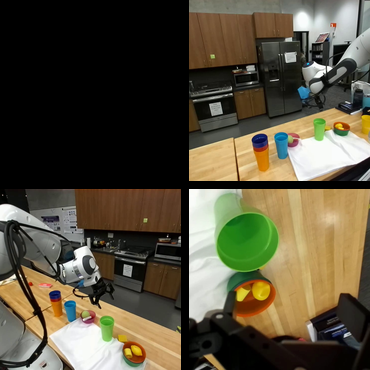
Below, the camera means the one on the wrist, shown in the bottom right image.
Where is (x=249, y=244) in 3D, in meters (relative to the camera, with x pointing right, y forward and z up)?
(-0.051, 0.308, 0.060)

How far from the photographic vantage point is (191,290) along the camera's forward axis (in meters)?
0.417

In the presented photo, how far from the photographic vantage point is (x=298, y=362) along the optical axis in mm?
73

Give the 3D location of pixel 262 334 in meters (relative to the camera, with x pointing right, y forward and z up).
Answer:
(-0.009, 0.091, -0.027)

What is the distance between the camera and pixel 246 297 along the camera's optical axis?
1.633 feet

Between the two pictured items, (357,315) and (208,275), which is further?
(208,275)

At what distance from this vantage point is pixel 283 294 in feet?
1.883

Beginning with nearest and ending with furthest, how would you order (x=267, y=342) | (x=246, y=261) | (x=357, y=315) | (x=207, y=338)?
(x=267, y=342), (x=207, y=338), (x=357, y=315), (x=246, y=261)

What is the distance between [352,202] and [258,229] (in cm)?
29.9

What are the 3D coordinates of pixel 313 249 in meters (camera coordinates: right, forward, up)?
(0.090, 0.516, 0.081)

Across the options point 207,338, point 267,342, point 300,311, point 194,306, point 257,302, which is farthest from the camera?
point 300,311

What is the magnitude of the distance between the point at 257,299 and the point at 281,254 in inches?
5.50

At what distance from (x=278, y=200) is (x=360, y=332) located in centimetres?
33.3

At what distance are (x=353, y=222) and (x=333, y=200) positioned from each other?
0.339ft

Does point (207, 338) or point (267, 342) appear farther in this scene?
point (207, 338)

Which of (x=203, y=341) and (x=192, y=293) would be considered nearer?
(x=203, y=341)

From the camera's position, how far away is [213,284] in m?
0.433

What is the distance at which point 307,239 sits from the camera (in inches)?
19.20

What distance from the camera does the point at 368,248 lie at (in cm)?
216.4

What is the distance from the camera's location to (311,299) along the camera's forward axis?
0.644m

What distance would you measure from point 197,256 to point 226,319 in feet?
1.037

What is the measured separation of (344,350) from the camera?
9.5 centimetres

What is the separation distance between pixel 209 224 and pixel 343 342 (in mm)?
712
